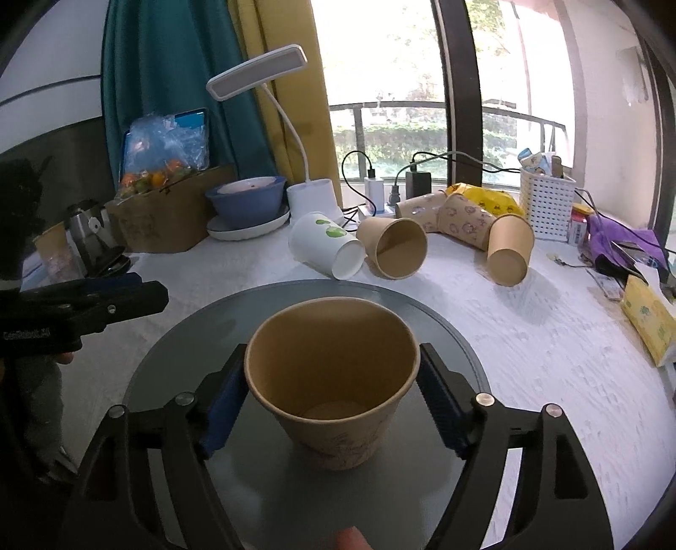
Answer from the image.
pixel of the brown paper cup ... (332, 381)
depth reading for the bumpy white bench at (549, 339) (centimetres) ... 17.9
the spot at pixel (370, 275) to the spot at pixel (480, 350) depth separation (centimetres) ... 12.9
